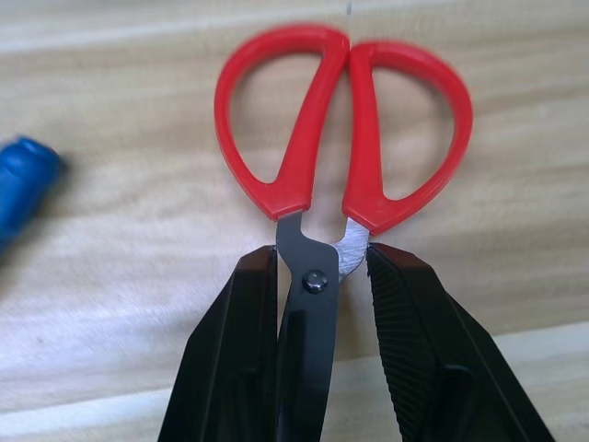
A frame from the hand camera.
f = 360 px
How much farther into the scene does the spot at column 207, row 136 lie than the spot at column 300, row 261 in cm? Tell me briefly.
Answer:
3.5 centimeters more distance.
Check whether the distance from the camera to the spot at column 333, row 132 exceeds 6 centimeters. (yes/no)
Answer:
yes
Please compute the straight-line distance between the spot at column 43, row 232 and the spot at column 333, row 132. (in cm) Tell me briefly.
Answer:
roughly 10.7 centimeters
From this vantage point, how far off is the spot at column 433, row 295 in cm? Tell me briefly.
Answer:
The depth is 7.0 centimeters.
Give me the depth of the spot at column 269, row 210. (in cm) Tell me briefly.
Answer:
10.3 centimeters.
i need the depth for the spot at column 229, row 133
(in cm) Tell me briefly.
Answer:
12.0 centimeters.
Report the point-to-point distance between the spot at column 207, row 136 and the spot at column 433, row 295. (in cm) Tell me briefly.
Answer:
I get 9.6 centimeters.
